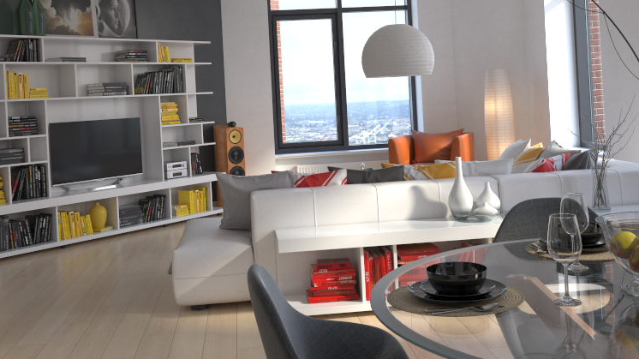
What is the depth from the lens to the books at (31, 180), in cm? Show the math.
Edges: (30, 165), (31, 198)
Real size across the view ≈ 31.5 cm
Size in pixels = √((31 − 30)² + (198 − 165)²) = 33 px
Focal length ≈ 760 px
Distance = focal length × real size / size in pixels = 760 × 31.5 / 33 = 725.5 cm
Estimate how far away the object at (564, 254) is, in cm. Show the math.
Edges: (564, 213), (564, 306)
Real size across the view ≈ 23.3 cm
Size in pixels = 306 − 213 = 93 px
Distance = focal length × real size / size in pixels = 760 × 23.3 / 93 = 190.4 cm
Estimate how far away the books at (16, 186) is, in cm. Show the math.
Edges: (17, 167), (17, 200)
Real size across the view ≈ 31.1 cm
Size in pixels = 200 − 167 = 33 px
Distance = focal length × real size / size in pixels = 760 × 31.1 / 33 = 716.2 cm
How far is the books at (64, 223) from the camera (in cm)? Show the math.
Edges: (63, 211), (65, 239)
Real size across the view ≈ 28.1 cm
Size in pixels = √((65 − 63)² + (239 − 211)²) = 28 px
Distance = focal length × real size / size in pixels = 760 × 28.1 / 28 = 762.7 cm
